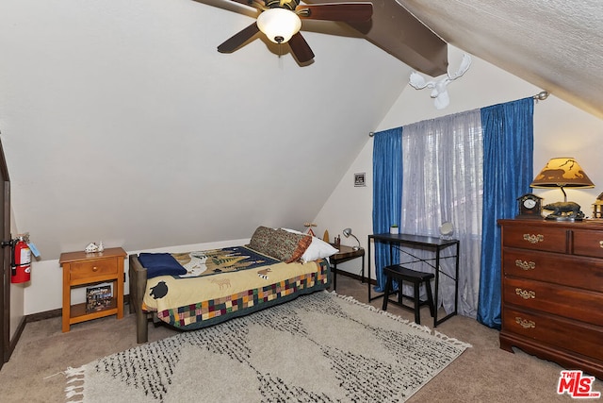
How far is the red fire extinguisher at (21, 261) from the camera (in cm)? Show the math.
Edge pixels: (22, 238), (20, 284)
Real size ≈ 38.4 cm
Apparent size = √((22 - 20)² + (284 - 238)²) = 46 px
Focal length ≈ 280 px
Distance from the camera = focal length × real size / apparent size = 280 × 38.4 / 46 = 233.7 cm
